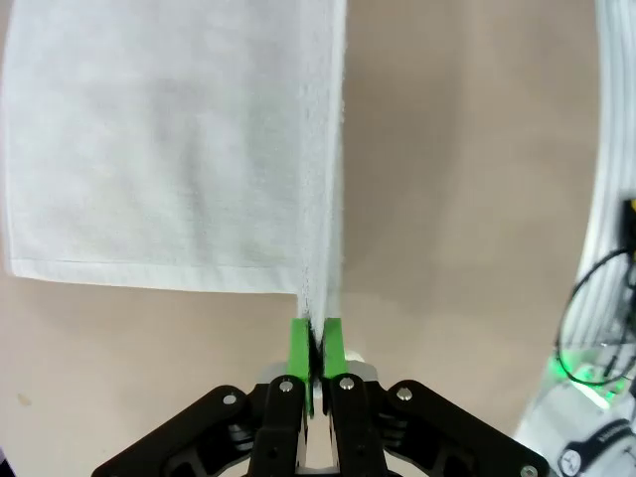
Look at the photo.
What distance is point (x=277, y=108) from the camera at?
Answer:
approximately 0.206 meters
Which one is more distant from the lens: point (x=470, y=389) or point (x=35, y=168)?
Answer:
point (x=470, y=389)
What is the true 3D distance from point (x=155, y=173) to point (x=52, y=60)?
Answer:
approximately 0.128 meters
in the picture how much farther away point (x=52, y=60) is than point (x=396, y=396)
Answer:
approximately 0.087 meters
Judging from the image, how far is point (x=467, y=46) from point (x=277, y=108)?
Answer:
approximately 0.132 meters
